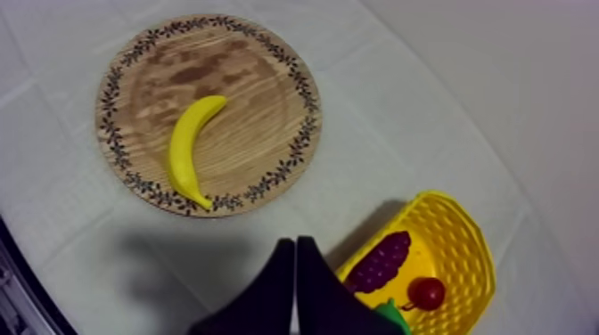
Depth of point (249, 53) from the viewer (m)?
0.48 m

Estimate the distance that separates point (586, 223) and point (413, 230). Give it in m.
0.41 m

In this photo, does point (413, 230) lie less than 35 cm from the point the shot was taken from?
No

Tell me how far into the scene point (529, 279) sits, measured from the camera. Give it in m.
0.54 m

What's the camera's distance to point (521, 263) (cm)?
54 cm

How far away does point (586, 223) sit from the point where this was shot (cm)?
52 cm

